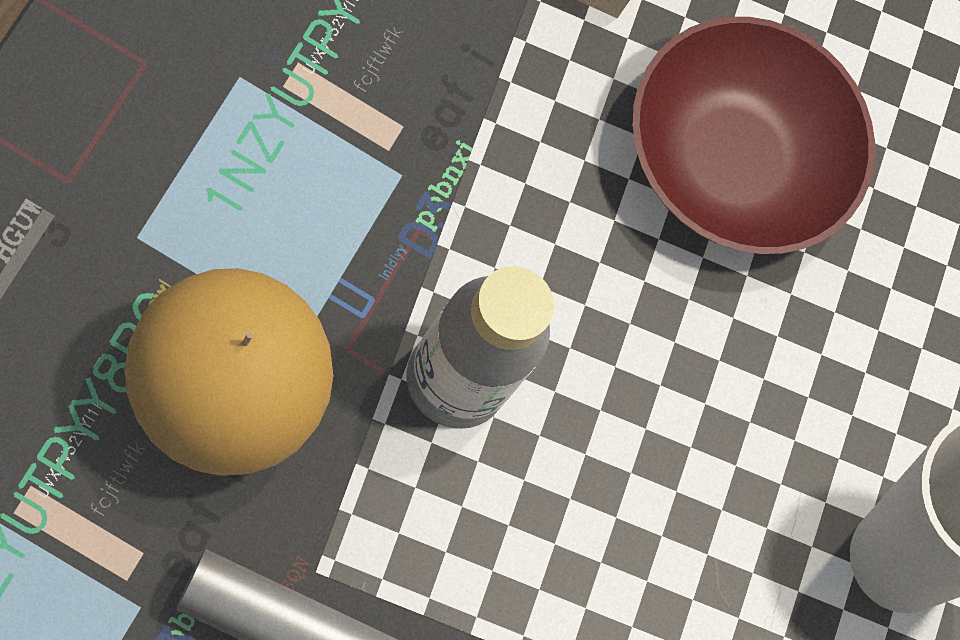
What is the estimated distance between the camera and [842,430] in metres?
1.38

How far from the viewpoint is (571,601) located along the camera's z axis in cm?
132.2

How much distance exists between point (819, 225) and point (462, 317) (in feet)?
0.64

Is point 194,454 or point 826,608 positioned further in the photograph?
point 826,608

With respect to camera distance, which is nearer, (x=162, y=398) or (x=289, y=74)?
(x=162, y=398)

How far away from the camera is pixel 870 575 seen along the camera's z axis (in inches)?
52.64

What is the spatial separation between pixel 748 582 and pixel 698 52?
9.06 inches

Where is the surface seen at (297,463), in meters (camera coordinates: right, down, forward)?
(-0.074, 0.058, 1.313)

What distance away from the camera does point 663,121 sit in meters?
1.39

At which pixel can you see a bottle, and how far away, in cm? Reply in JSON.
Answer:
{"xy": [481, 347], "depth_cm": 125.9}

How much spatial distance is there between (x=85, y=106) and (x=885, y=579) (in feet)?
1.26

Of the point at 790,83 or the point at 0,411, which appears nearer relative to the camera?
the point at 0,411

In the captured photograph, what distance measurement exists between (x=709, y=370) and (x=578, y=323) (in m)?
0.06

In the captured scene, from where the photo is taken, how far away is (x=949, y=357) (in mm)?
1398

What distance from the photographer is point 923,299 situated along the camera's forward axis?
4.604ft

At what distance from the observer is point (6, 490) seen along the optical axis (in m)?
1.28

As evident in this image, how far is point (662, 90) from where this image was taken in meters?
1.39

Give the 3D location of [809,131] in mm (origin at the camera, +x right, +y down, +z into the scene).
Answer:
(143, -82, 1406)
